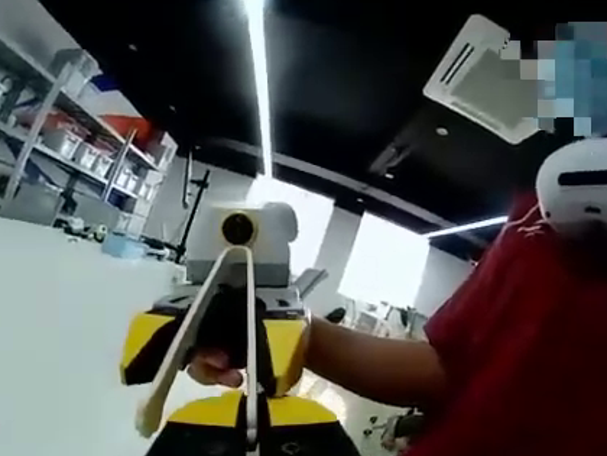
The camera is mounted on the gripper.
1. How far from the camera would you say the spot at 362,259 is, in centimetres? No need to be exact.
551 centimetres.
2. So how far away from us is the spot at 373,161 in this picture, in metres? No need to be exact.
4.29 metres.
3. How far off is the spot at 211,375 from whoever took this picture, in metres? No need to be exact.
0.21 metres.
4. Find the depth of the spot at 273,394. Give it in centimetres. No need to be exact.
10 centimetres.
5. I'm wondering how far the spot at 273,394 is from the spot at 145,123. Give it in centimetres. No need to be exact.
493 centimetres.
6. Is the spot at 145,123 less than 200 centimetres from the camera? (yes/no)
No.
